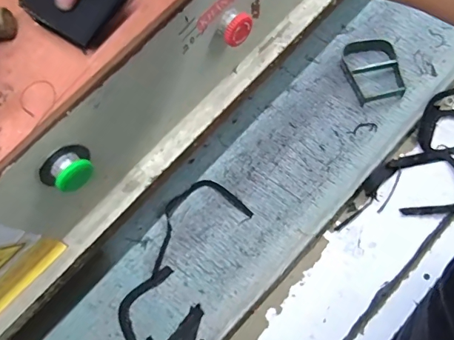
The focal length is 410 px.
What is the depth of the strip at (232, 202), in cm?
61.9
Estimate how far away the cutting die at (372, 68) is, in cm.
64.0
